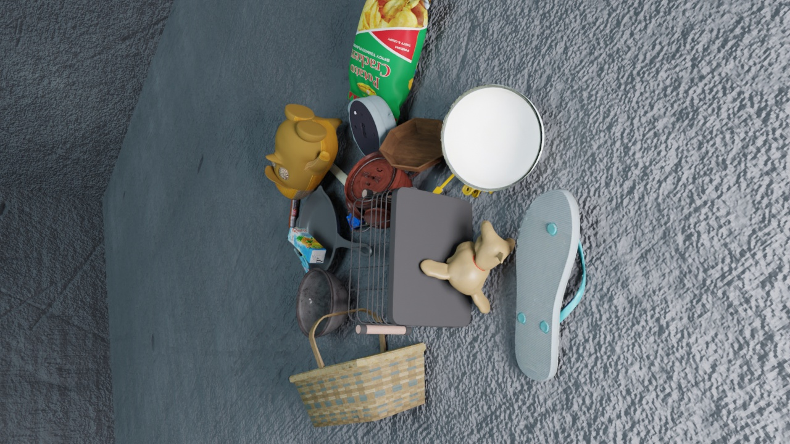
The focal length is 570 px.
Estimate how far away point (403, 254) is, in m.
0.855
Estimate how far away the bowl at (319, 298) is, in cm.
118.6
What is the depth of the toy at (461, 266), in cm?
84.8
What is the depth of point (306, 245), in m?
1.230
